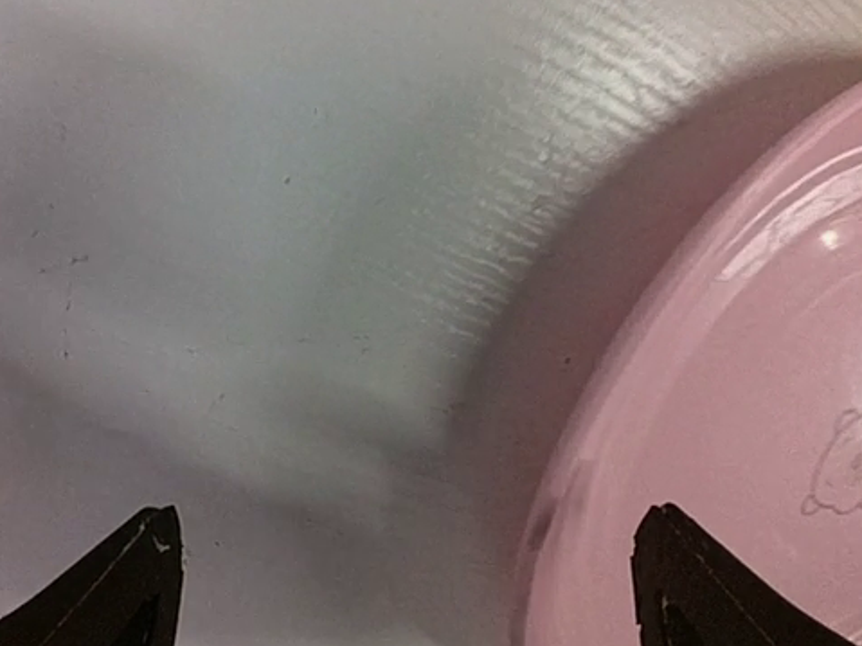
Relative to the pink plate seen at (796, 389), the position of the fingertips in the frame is lower.
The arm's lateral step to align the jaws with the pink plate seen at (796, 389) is 9 centimetres right.
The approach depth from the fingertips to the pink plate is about 3 centimetres.
